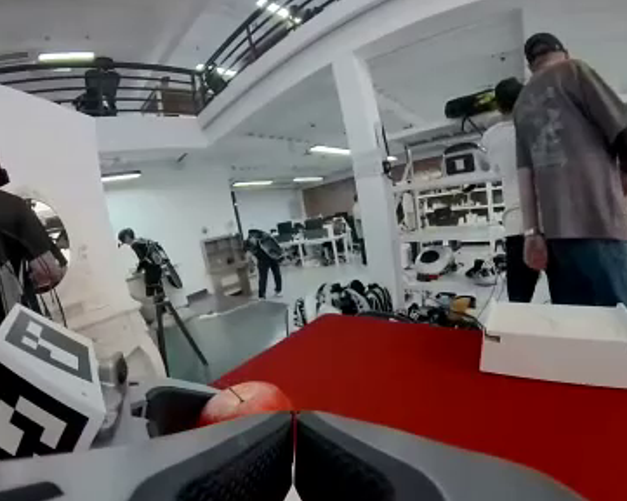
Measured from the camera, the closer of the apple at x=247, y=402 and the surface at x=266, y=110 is the apple at x=247, y=402.
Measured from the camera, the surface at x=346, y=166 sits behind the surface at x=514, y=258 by 4.1 metres.
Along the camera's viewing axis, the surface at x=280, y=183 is 5.6 metres out.
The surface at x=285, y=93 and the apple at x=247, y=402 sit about 3.0 metres from each other.
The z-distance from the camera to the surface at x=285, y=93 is 2.6 metres.
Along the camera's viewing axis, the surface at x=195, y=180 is 4.7 metres out.
